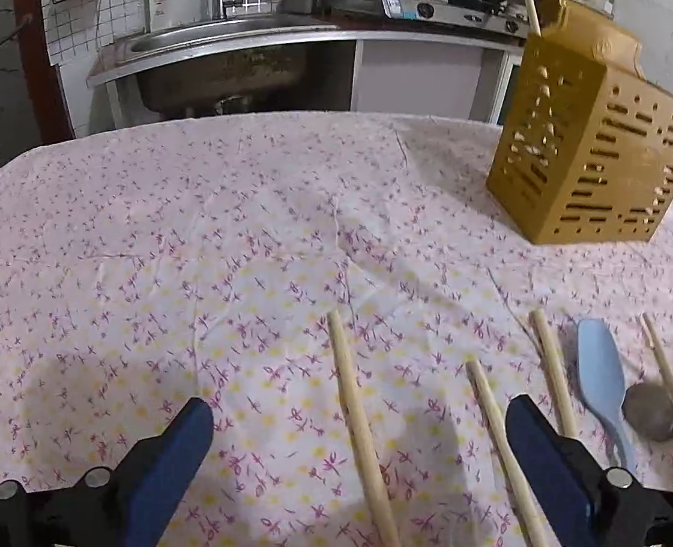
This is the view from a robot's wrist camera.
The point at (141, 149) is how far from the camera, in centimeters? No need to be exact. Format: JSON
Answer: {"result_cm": 30}
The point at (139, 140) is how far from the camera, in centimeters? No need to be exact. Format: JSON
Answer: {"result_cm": 31}
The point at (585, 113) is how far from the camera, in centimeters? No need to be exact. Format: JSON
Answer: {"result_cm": 16}
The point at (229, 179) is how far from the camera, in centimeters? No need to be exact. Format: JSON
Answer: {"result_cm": 25}
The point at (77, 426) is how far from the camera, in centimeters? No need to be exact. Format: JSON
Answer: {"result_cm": 12}
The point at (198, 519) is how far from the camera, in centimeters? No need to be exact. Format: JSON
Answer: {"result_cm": 11}
